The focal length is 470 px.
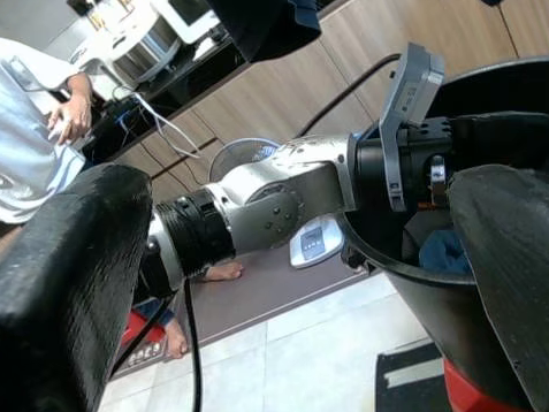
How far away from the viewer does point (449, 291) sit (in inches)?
12.07

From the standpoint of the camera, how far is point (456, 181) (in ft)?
0.316

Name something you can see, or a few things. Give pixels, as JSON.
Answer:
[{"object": "kitchen worktop", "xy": [191, 77]}]

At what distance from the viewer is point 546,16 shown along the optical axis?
0.899 meters

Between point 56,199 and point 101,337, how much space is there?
23 mm

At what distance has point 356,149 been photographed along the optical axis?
32.3 centimetres

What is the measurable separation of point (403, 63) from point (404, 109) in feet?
0.093

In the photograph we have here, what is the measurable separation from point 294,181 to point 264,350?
3.670ft

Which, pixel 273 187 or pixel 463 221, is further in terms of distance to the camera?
pixel 273 187

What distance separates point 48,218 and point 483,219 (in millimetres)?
74

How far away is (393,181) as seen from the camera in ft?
1.005

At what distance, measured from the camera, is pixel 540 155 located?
31.5cm

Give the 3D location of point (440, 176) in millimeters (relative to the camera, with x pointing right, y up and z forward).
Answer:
(107, 19, 294)

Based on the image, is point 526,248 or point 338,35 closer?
point 526,248

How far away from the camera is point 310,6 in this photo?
583 millimetres

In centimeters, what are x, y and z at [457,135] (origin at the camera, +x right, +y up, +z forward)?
(12.4, 4.9, 30.8)

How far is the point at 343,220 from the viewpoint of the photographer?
0.375 metres
